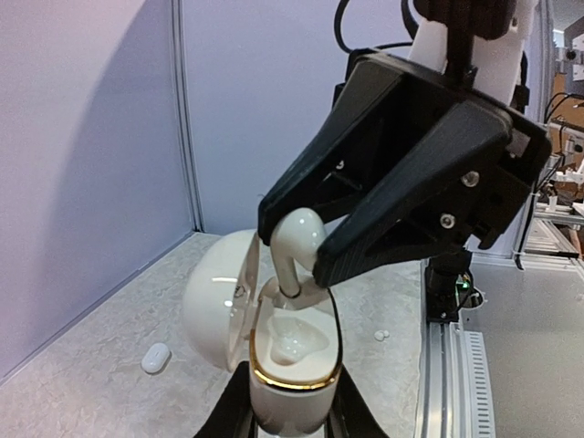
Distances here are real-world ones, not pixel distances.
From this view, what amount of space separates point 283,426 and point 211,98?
3.090ft

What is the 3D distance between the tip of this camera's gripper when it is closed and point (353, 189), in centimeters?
7.9

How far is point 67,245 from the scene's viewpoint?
0.58 metres

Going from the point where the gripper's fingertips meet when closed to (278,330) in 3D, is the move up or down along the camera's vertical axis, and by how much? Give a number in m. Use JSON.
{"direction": "up", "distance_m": 0.024}

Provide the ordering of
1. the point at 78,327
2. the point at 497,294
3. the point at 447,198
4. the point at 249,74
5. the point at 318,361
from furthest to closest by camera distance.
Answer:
the point at 249,74 > the point at 497,294 > the point at 78,327 > the point at 447,198 > the point at 318,361

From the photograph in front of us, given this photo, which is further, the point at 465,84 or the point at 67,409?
the point at 67,409

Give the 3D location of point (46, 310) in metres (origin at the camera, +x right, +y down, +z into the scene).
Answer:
(-0.542, 0.214, 0.524)

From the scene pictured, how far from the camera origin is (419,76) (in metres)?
0.10

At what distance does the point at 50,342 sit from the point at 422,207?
758 mm

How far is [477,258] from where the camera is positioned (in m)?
0.75

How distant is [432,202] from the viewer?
4.33 inches

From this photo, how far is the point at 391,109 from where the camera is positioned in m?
0.11

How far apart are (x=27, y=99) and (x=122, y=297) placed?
50.5 centimetres

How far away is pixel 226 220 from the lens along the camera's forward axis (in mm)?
1027

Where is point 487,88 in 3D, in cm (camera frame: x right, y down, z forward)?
(8.3, -5.3, 10.5)

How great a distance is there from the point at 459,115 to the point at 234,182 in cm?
90.2

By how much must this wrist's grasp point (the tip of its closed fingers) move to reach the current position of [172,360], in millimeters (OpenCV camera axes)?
(-212, 213, 403)

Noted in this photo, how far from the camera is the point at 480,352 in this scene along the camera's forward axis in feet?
1.50

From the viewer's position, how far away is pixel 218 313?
6.9 cm

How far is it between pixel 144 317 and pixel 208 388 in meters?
0.26

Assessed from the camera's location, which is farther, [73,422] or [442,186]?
[73,422]

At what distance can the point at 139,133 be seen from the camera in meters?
0.77

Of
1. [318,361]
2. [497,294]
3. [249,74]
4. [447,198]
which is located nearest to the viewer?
[318,361]

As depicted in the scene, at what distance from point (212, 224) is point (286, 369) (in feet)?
3.39

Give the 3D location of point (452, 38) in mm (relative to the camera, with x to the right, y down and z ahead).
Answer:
(61, -66, 93)

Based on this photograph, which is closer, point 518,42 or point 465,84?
point 518,42

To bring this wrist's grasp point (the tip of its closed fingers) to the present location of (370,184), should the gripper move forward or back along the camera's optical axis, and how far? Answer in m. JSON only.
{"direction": "forward", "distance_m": 0.039}
